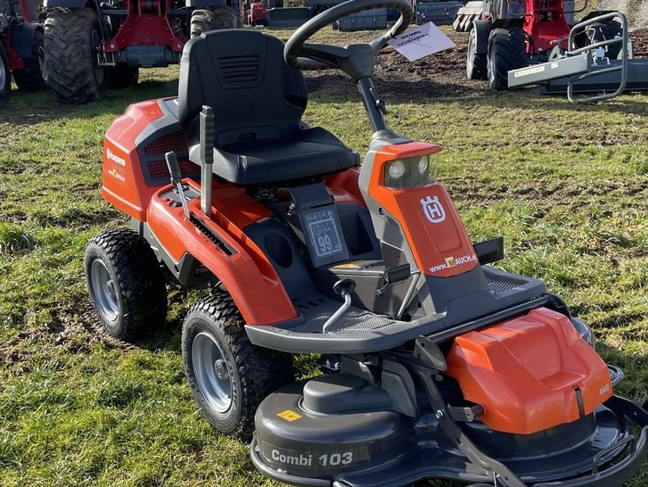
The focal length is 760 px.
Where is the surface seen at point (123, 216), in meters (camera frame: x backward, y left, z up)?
(-6.24, 1.63, 0.22)

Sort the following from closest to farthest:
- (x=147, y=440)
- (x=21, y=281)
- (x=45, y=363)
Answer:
1. (x=147, y=440)
2. (x=45, y=363)
3. (x=21, y=281)

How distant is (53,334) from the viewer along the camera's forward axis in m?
4.31

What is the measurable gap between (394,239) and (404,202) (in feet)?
0.50

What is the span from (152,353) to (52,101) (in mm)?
8851

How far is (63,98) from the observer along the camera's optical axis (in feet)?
36.2

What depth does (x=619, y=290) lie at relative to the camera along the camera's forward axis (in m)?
4.55

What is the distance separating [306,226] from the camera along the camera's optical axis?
3368 millimetres

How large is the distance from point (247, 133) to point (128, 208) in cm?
77

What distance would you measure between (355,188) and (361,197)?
10 centimetres

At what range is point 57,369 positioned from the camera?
3.92m

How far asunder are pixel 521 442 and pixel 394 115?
26.0 ft

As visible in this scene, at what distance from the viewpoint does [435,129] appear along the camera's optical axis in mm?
9247

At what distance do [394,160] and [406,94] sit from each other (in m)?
9.14

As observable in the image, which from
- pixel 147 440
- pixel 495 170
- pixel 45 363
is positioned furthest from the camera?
pixel 495 170

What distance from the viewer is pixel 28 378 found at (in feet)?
12.5

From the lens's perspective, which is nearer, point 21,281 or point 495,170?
point 21,281

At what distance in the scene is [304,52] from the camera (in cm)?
359

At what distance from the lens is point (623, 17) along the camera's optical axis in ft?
30.5

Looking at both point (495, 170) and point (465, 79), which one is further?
point (465, 79)

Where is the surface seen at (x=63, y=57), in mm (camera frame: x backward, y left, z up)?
(-10593, 3536, 2510)

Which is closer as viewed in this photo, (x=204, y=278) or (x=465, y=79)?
(x=204, y=278)

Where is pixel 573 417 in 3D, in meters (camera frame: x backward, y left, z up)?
(-2.46, -0.82, -0.57)
